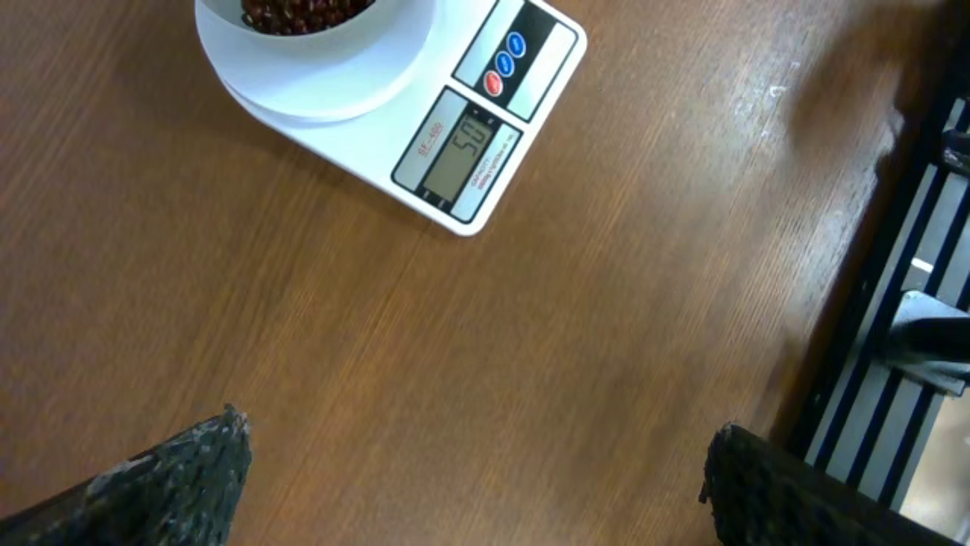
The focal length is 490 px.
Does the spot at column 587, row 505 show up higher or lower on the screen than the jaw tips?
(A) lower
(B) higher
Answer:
(A)
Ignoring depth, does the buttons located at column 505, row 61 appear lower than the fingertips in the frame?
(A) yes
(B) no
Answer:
(B)
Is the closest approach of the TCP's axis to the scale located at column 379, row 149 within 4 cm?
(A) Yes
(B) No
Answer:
(B)
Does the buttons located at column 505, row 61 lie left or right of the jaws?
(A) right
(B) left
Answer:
(A)
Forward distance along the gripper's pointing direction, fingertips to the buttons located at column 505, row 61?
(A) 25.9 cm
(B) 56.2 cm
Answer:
(A)
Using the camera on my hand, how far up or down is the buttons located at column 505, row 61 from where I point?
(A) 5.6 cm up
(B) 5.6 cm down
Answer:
(A)
